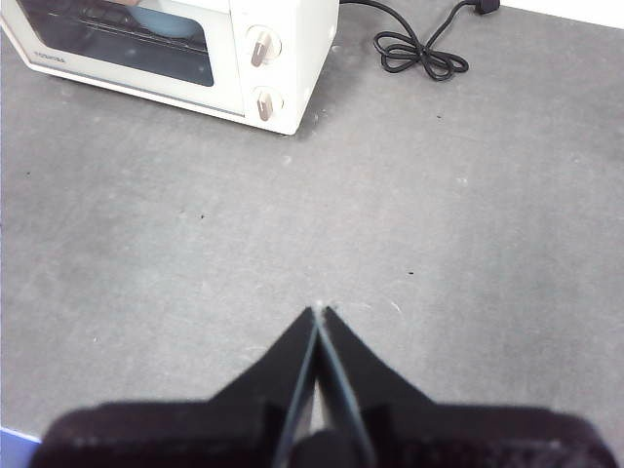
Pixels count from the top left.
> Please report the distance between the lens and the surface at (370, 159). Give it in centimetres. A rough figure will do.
57 cm.
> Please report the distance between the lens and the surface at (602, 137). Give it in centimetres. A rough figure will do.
60 cm.
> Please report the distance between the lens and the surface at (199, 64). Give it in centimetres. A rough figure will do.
48 cm.
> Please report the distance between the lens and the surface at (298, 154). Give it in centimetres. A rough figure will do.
56 cm.
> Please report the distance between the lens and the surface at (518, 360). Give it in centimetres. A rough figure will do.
45 cm.
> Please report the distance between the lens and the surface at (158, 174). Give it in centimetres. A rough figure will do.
53 cm.
